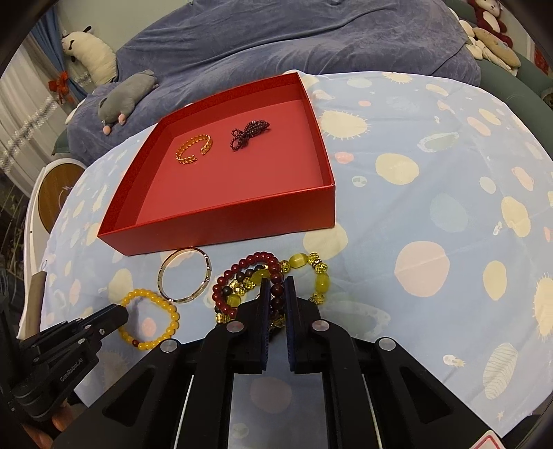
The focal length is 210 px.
**How much is the distance from the surface at <163, 82> to the surface at <239, 363>?
A: 1.484 m
B: 0.856 m**
A

**So how far away from us is the surface at <320, 255> in this picture?
A: 0.334 m
B: 0.162 m
C: 0.078 m**
B

**What distance separates the surface at <305, 125> from the camera?
A: 0.248 m
B: 0.115 m
C: 0.364 m
D: 0.169 m**
A

**Give me the depth of the surface at <97, 265>.
A: 0.457 m
B: 0.227 m**
B

**camera to the surface at <356, 372> distance pls
A: 0.053 m
B: 0.095 m**
A

**Give me the direct distance from the surface at <305, 125> to the surface at <365, 225>.
A: 0.160 m
B: 0.094 m**
A

**What's the camera's distance to the surface at <163, 82>?
A: 3.010 m
B: 0.940 m
C: 5.387 m
D: 1.682 m**
B

**Give me the range from the camera to the surface at <239, 363>.
A: 0.111 m
B: 0.065 m**
B

